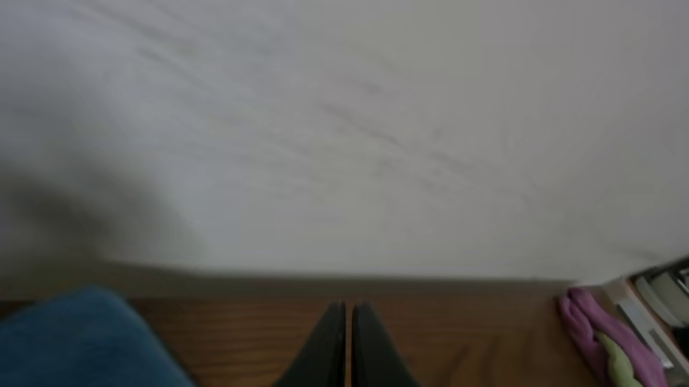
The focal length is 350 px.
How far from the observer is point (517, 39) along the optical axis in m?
0.20

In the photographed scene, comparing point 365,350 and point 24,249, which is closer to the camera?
point 365,350

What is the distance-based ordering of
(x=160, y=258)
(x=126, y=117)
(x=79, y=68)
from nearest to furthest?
(x=79, y=68), (x=126, y=117), (x=160, y=258)

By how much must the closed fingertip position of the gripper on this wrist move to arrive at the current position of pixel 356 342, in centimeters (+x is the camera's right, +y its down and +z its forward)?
(0.3, -0.4, -2.6)

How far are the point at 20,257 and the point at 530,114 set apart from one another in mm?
344

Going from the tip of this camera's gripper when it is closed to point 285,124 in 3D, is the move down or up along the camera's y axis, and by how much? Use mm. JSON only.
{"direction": "up", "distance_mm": 74}

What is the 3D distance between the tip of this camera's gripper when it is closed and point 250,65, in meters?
0.13

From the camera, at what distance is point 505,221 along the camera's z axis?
42.0cm

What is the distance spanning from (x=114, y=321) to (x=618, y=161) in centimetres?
48.2

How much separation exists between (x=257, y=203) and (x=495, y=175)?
0.712ft

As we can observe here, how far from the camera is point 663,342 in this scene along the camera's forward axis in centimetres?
106.3

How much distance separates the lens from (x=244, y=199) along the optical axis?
23.8 centimetres

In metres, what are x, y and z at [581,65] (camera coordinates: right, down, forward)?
(0.163, -0.090, 0.241)

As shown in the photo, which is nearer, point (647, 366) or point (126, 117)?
point (126, 117)

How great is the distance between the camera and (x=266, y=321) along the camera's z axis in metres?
0.26

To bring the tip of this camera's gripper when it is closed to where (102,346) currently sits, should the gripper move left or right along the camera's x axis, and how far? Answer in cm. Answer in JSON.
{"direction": "left", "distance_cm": 9.5}

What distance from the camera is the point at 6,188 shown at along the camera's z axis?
0.17 metres

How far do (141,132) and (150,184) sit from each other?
38mm

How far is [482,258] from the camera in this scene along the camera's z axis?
0.50 m

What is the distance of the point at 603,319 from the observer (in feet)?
2.02

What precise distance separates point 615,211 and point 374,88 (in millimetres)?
537

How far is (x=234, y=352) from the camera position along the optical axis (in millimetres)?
231

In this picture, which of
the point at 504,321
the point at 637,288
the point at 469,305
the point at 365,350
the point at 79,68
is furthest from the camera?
the point at 637,288

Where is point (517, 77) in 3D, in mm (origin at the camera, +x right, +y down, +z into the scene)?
(112, -77, 229)

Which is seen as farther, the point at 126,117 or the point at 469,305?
the point at 469,305

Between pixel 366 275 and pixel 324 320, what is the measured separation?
31.5 centimetres

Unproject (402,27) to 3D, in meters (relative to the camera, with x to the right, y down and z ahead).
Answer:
(0.028, -0.084, 0.175)
